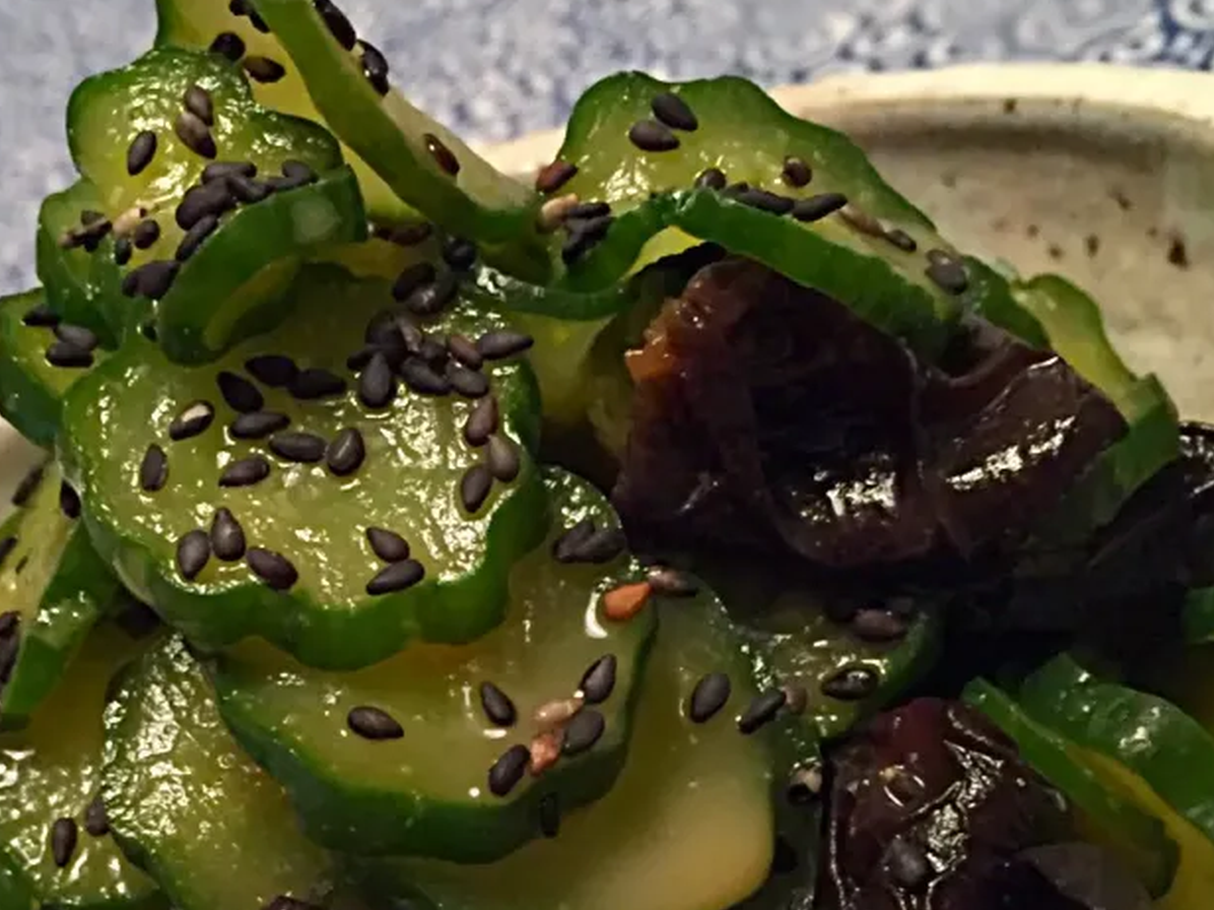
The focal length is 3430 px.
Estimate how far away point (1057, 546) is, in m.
0.223
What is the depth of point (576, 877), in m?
0.215
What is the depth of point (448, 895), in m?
0.214
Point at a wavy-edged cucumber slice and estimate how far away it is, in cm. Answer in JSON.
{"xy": [314, 515], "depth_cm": 21.8}
